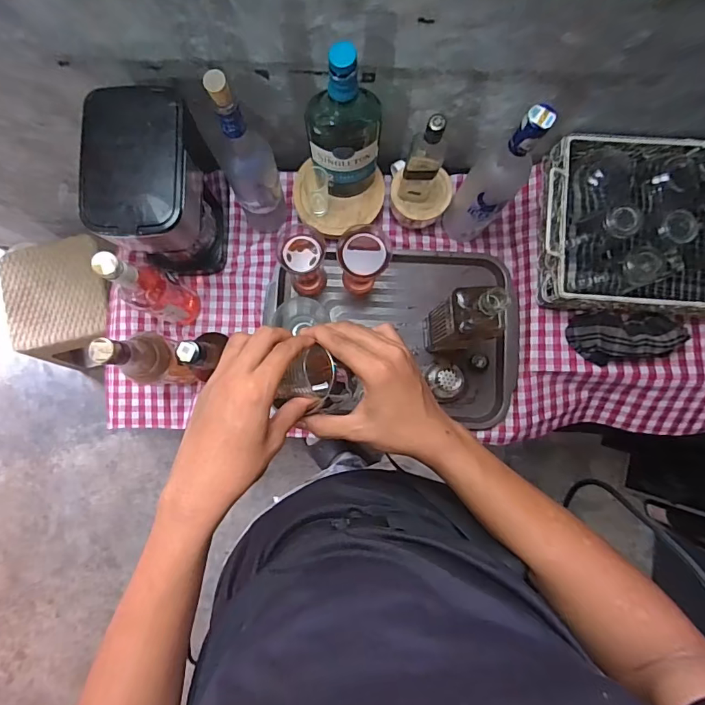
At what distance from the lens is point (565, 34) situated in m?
0.54

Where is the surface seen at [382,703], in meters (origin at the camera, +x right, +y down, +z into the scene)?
(0.014, 0.184, 0.242)

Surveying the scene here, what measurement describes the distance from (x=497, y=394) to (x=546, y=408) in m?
0.09

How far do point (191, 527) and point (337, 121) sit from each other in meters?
0.52

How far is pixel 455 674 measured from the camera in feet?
0.84

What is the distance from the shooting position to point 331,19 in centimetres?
51.9

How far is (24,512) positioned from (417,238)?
62.18 inches

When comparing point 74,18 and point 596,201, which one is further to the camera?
point 596,201

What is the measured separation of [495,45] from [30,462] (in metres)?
1.74

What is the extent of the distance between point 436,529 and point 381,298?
19.05 inches

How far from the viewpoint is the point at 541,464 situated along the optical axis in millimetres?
1554

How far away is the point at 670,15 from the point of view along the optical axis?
0.51 meters

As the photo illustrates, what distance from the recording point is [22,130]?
2.573 feet

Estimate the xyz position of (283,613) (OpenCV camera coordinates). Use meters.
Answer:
(-0.052, 0.190, 0.331)

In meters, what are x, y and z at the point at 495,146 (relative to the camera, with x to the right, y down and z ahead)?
(0.181, -0.267, 0.599)

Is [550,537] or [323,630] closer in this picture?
[323,630]

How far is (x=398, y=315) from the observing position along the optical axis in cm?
82.8

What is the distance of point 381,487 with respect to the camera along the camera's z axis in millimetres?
470

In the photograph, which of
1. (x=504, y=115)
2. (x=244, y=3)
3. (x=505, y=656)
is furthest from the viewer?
(x=504, y=115)

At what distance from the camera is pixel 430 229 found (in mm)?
832

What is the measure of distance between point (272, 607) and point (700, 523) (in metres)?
1.50

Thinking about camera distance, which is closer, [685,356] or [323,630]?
[323,630]

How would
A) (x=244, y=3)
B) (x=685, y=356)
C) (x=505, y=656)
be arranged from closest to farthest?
(x=505, y=656), (x=244, y=3), (x=685, y=356)
